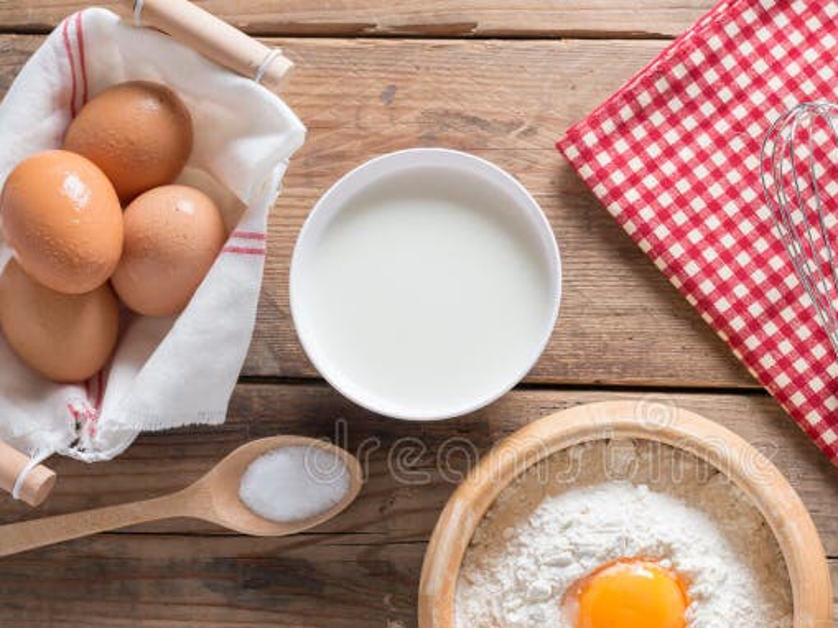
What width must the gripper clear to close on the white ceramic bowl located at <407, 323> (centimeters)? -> 11.0
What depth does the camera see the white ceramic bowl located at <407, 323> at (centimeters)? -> 61.7
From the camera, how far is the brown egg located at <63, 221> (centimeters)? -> 56.2
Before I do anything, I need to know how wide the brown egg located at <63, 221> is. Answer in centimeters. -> 4.4
